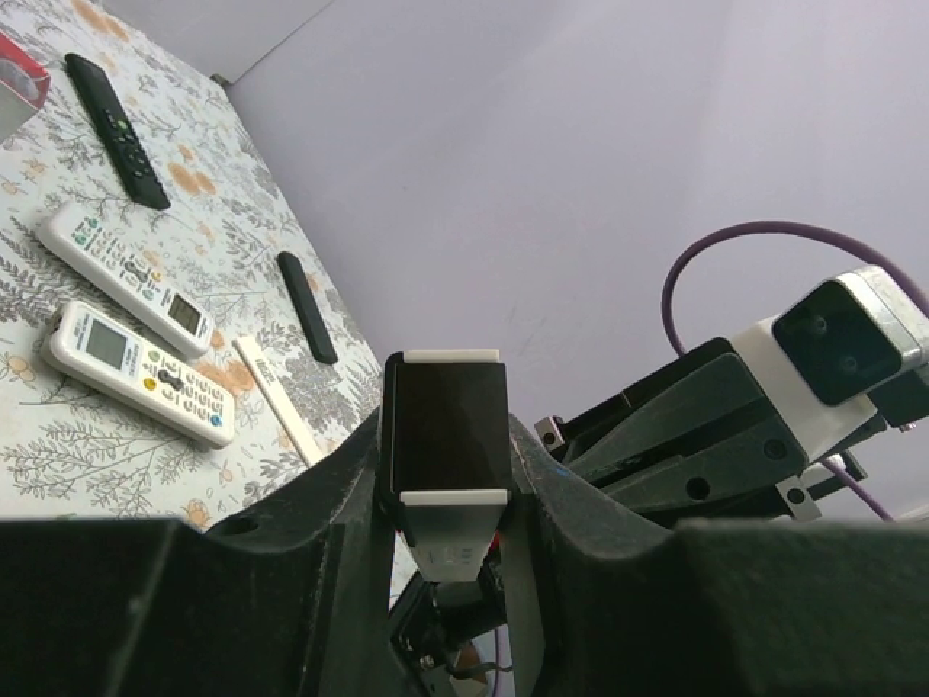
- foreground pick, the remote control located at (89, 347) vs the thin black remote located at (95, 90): the remote control
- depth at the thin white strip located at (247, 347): 51.7 centimeters
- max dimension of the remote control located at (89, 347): 12.9 centimeters
